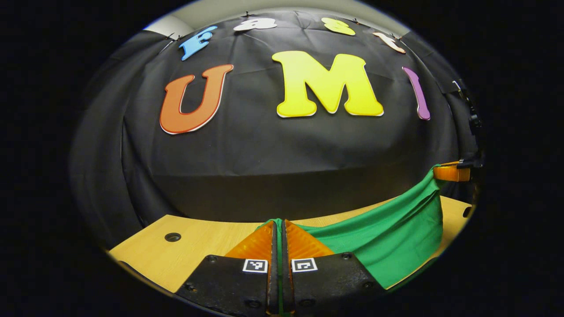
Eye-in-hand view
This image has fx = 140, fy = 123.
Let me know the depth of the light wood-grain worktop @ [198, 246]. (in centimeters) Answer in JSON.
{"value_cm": 23.8}
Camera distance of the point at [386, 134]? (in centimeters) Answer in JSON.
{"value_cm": 34.1}
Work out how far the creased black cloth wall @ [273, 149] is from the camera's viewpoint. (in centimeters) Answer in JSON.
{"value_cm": 35.8}
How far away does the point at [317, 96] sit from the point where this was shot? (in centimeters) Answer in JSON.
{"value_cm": 36.1}
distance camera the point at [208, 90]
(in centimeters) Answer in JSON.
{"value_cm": 35.9}
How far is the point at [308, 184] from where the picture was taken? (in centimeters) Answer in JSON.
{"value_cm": 36.2}
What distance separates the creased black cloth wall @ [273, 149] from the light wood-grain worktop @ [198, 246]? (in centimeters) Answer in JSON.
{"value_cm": 34.5}
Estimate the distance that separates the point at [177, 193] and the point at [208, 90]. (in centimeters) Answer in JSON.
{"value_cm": 38.6}
